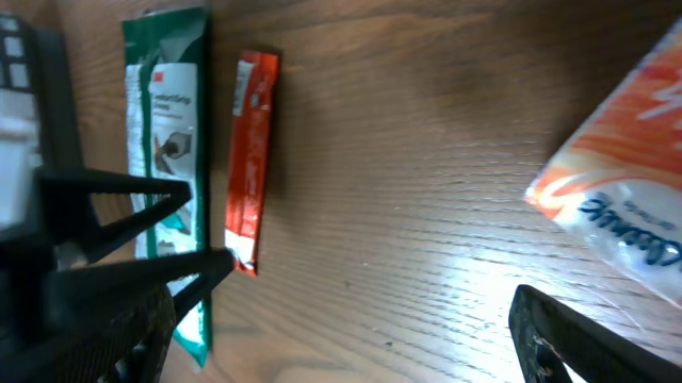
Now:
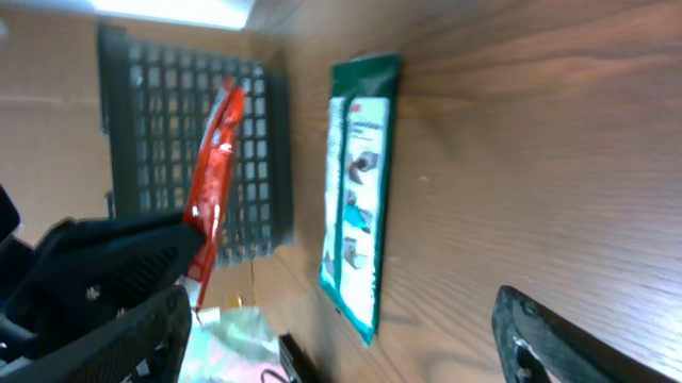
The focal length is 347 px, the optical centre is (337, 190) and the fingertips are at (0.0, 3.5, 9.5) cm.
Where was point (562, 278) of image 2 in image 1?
[400, 260]
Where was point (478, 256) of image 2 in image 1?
[316, 247]
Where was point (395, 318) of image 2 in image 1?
[231, 329]
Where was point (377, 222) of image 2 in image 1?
[198, 220]
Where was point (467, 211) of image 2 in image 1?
[300, 197]
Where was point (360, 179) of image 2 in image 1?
[171, 168]
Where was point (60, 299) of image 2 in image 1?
out of view
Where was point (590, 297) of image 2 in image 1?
[431, 277]
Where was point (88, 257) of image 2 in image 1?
out of view
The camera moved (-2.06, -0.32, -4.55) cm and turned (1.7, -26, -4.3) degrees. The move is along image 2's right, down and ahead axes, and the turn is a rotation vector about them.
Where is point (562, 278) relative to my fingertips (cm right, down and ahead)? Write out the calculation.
Match in image 1: (400, 260)
Lens distortion: small, but the point shifts too little to triangulate reliably
Depth ~ 18.8 cm
Right of the camera = (x - centre x) * depth / focal length = (562 - 337) * 18.8 / 347 = 12.2 cm
Down from the camera = (y - centre y) * depth / focal length = (278 - 190) * 18.8 / 347 = 4.8 cm
Offset = (right, down, depth) - fingertips = (12.2, 4.8, 18.8) - (0.0, 3.5, 9.5) = (12.2, 1.3, 9.3) cm
Between the fingers? no
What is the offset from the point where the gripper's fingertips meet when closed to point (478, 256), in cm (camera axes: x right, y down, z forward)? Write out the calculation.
Match in image 1: (316, 247)
Lens distortion: small, but the point shifts too little to triangulate reliably
Depth ~ 24.1 cm
Right of the camera = (x - centre x) * depth / focal length = (478 - 337) * 24.1 / 347 = 9.8 cm
Down from the camera = (y - centre y) * depth / focal length = (256 - 190) * 24.1 / 347 = 4.6 cm
Offset = (right, down, depth) - fingertips = (9.8, 4.6, 24.1) - (0.0, 3.5, 9.5) = (9.8, 1.1, 14.6) cm
Between the fingers? no
